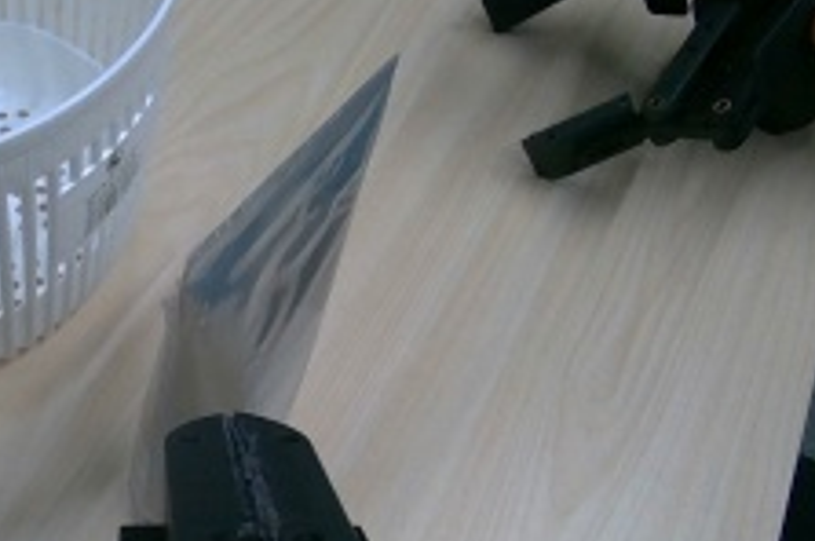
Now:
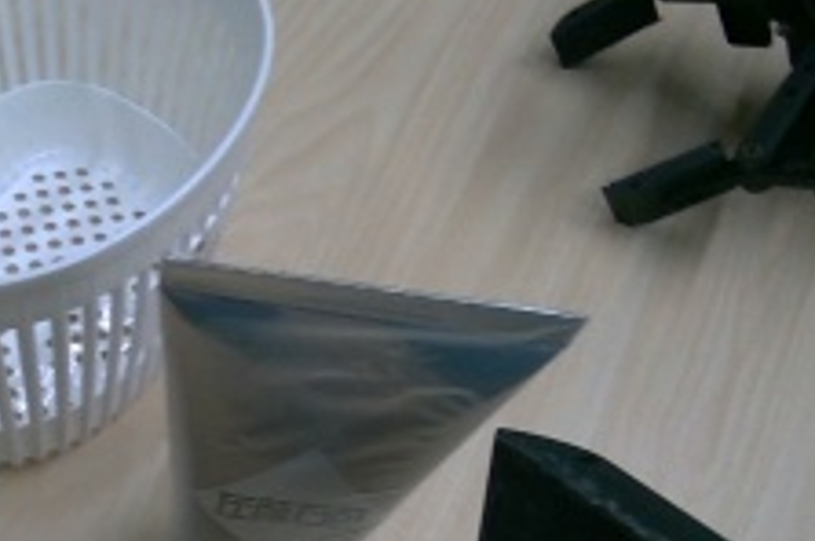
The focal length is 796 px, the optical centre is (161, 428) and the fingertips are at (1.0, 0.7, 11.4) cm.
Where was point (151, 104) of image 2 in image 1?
[87, 45]
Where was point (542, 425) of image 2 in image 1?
[454, 359]
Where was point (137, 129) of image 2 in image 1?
[76, 72]
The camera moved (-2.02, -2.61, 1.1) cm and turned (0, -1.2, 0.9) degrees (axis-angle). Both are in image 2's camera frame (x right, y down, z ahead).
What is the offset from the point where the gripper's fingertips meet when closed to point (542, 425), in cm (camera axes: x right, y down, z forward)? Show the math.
Match in image 1: (454, 359)
Lens distortion: small
Without the rotation = (454, 359) rotated by (0, 1.2, -0.9) degrees = (472, 354)
Shift in y = 354 - 425 = -71 px
Pixels from centre = 354 - 428 = -74 px
Depth = (focal length · move down - pixels from centre · move ahead) / shift = (796 · (-2.61) - (-74) · 1.1) / (-71) = (-2077.56 - (-81.4)) / (-71) = -1996.16 / (-71) = 28.1 cm
Right of the camera = (x - centre x) · depth / focal length = (542 - 161) · 28.1 / 796 = 13.4 cm
Down from the camera = (y - centre y) · depth / focal length = (425 - 428) · 28.1 / 796 = -0.1 cm
Offset = (right, down, depth) - fingertips = (13.4, -0.1, 28.1) - (1.0, 0.7, 11.4) = (12.4, -0.8, 16.7) cm
Between the fingers? no
